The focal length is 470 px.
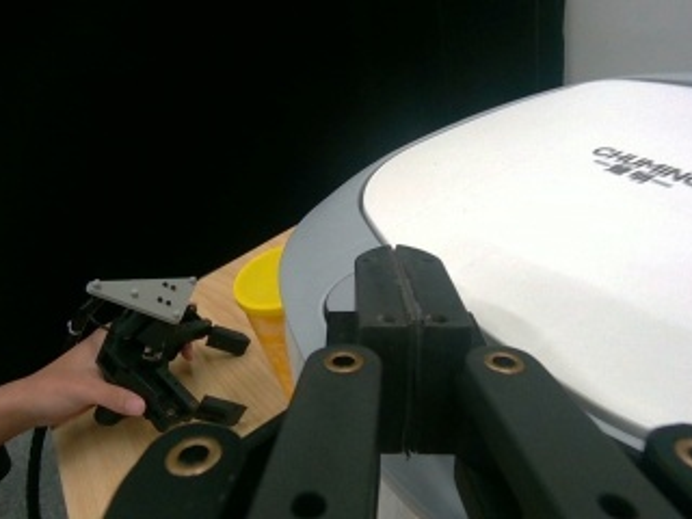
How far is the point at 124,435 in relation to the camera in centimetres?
44.1

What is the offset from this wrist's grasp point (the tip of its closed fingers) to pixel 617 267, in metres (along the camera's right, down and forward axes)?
(0.058, -0.004, 0.005)

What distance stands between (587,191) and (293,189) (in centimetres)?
99.0

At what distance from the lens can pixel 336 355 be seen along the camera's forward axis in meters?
0.072

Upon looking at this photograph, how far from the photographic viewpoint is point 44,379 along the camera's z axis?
396mm

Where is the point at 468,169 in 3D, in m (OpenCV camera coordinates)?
(0.045, -0.033, 0.172)

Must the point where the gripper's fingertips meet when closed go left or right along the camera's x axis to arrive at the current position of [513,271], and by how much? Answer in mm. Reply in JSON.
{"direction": "right", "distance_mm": 34}

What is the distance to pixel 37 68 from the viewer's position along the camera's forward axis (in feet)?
2.409

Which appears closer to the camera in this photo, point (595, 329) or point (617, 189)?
point (595, 329)

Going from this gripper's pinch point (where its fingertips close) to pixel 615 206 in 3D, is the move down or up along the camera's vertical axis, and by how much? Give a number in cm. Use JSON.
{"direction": "up", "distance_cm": 2.2}

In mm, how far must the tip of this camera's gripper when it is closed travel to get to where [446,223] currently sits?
45

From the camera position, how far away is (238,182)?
101.8 centimetres

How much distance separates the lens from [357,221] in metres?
0.162

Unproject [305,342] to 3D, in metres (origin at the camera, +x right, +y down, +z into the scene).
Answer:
(-0.009, 0.019, 0.106)

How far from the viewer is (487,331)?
0.091 meters

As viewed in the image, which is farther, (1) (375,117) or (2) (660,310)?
(1) (375,117)

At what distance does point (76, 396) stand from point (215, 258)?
0.669 meters

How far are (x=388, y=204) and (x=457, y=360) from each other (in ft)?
0.315

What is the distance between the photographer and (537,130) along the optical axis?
18.4cm

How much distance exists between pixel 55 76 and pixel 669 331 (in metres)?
0.898

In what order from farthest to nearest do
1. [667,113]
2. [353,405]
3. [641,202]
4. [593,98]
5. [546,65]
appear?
[546,65] → [593,98] → [667,113] → [641,202] → [353,405]

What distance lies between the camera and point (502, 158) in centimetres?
17.2

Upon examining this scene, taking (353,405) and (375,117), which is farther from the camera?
(375,117)

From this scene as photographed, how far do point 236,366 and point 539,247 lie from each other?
403 mm

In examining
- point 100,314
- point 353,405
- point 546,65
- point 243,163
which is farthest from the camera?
point 546,65

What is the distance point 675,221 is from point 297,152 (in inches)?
39.46

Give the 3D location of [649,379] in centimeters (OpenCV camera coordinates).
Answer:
(6.1, 2.4, 9.2)
